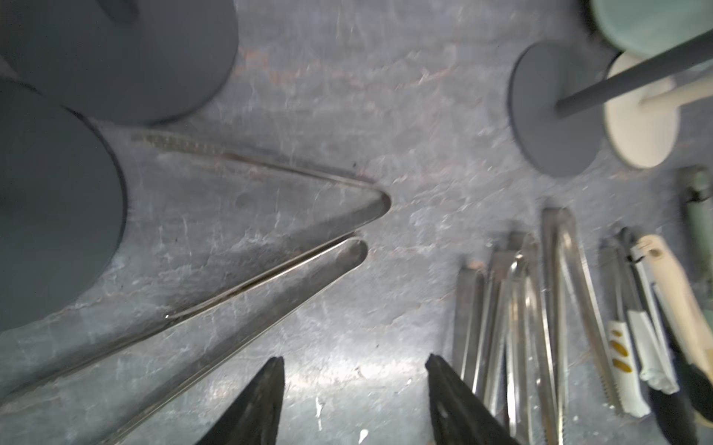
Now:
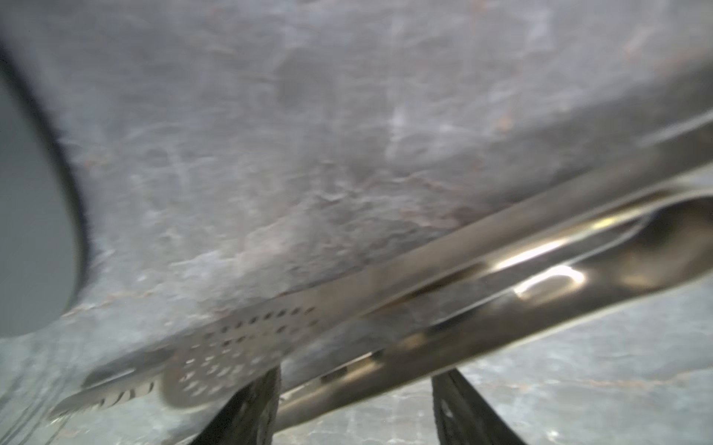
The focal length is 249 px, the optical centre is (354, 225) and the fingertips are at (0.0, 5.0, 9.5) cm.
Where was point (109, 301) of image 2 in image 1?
[101, 300]
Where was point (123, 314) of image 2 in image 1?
[105, 310]
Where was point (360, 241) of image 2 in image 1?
[262, 259]
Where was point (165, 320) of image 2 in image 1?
[138, 312]
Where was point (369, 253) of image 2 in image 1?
[265, 265]
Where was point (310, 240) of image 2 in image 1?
[240, 259]
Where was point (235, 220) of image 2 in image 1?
[206, 250]
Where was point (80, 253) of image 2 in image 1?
[99, 266]
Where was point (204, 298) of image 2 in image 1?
[172, 294]
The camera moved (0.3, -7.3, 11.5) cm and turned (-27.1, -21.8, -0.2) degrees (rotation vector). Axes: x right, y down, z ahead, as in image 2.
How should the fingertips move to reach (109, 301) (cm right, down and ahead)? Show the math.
In image 1: (101, 300)
Lens distortion: small
Without the rotation = (101, 300) rotated by (27.1, 21.8, 0.2) degrees = (248, 175)
Disparity in x = 248 - 109 = 139 px
Pixels from centre = 248 - 354 = -106 px
Depth = (focal length * move right - pixels from centre * move ahead) / disparity = (249 * 0.3 - (-106) * 11.5) / 139 = (74.7 - (-1219)) / 139 = 1293.7 / 139 = 9.3 cm
Right of the camera = (x - centre x) * depth / focal length = (109 - 354) * 9.3 / 249 = -9.2 cm
Down from the camera = (y - centre y) * depth / focal length = (301 - 225) * 9.3 / 249 = 2.8 cm
From the fingertips = (right, down, depth) - fingertips = (-9.2, 2.8, 9.3) - (0.0, 5.0, 9.5) = (-9.2, -2.2, -0.2) cm
Between the fingers? no
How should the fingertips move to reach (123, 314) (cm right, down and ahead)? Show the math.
In image 1: (105, 310)
Lens distortion: small
Without the rotation = (105, 310) rotated by (27.1, 21.8, 0.2) degrees = (252, 182)
Disparity in y = 182 - 314 = -132 px
Pixels from centre = 182 - 225 = -43 px
Depth = (focal length * move down - pixels from centre * move ahead) / disparity = (249 * (-7.3) - (-43) * 11.5) / (-132) = (-1817.7 - (-494.5)) / (-132) = -1323.2 / (-132) = 10.0 cm
Right of the camera: about -9.3 cm
Down from the camera: about 3.4 cm
From the fingertips = (right, down, depth) - fingertips = (-9.3, 3.4, 10.0) - (0.0, 5.0, 9.5) = (-9.3, -1.6, 0.5) cm
Between the fingers? no
